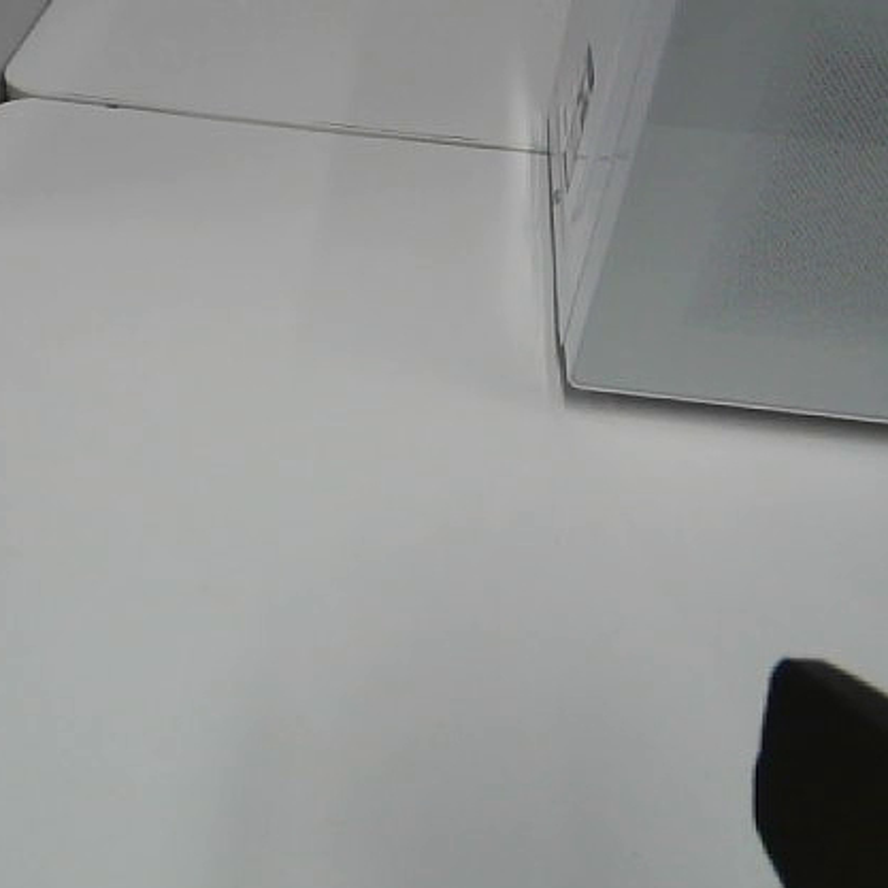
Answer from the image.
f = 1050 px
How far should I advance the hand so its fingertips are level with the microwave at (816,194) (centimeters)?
Roughly 27.2 centimeters.
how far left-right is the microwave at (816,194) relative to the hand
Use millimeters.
It comes to 168 millimeters to the right.
